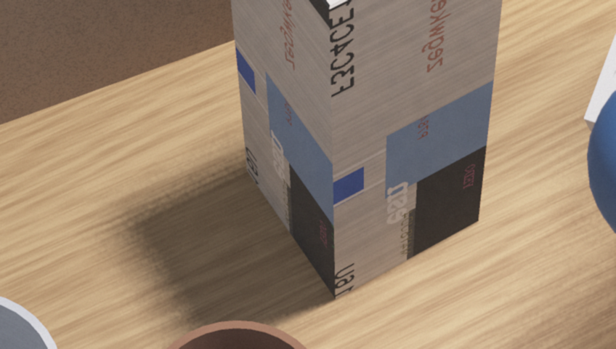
What is the distance between the camera and the spot at (407, 211)? Roughly is fine. -> about 29 inches
What's the distance from my viewpoint to the spot at (469, 186)? Roughly is fine. -> about 30 inches
how far away is the spot at (509, 56) from the camera in this shot
Roughly is fine. -> about 33 inches
How far does the camera sit from the spot at (492, 127)? Roughly is fine. -> about 32 inches
